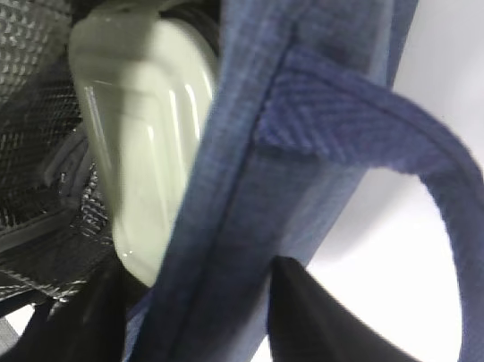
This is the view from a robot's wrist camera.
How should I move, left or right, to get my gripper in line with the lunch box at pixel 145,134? Left, as far as I can tell.
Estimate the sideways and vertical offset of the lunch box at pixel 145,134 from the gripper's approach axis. The gripper should go 0.7 in to the left and 1.0 in up.
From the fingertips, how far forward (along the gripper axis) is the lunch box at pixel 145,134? The lunch box at pixel 145,134: 2.5 in.
